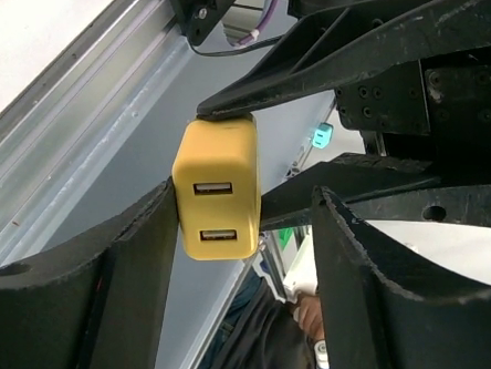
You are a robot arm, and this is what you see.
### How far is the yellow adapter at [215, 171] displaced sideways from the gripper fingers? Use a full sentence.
Seen from the wrist camera, the yellow adapter at [215, 171] is offset from the fingertips by 1.0 cm to the left.

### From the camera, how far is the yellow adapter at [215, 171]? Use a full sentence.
Seen from the camera, the yellow adapter at [215, 171] lies at a depth of 13.8 cm.

